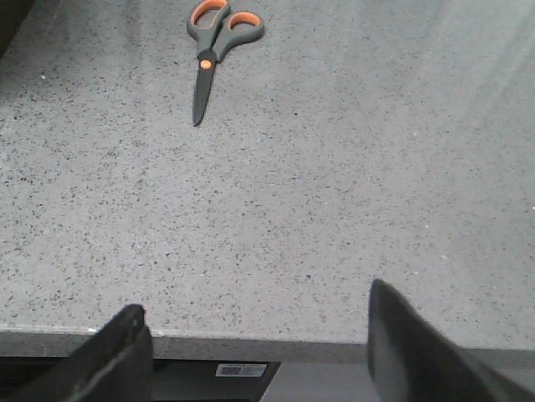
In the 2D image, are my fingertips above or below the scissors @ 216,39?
below
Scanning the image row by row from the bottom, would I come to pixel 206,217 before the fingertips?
no
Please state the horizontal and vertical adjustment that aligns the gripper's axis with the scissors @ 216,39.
left: 1.7 in, then up: 2.8 in
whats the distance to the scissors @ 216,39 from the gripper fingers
around 16.0 in
